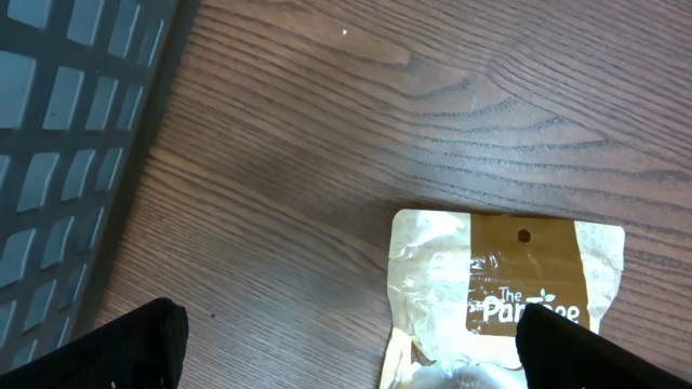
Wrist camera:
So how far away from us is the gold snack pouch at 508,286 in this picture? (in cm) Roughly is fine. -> Depth: 19 centimetres.
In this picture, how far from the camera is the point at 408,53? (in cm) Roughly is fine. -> Approximately 22 centimetres.
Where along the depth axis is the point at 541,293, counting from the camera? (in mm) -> The depth is 191 millimetres.
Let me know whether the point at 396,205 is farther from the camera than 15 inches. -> no
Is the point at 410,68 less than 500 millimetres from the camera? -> yes
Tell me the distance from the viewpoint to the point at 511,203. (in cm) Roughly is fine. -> The camera is 23 centimetres from the point at 511,203.
